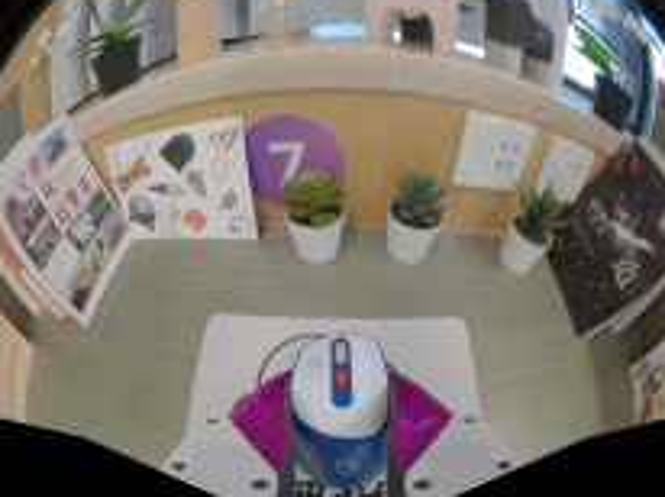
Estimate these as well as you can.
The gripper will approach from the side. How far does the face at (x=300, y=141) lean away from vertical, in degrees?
3 deg
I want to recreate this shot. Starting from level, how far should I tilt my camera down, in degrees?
48 deg
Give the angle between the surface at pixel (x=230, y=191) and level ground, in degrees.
80 deg
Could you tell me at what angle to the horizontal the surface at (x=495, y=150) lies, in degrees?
88 deg
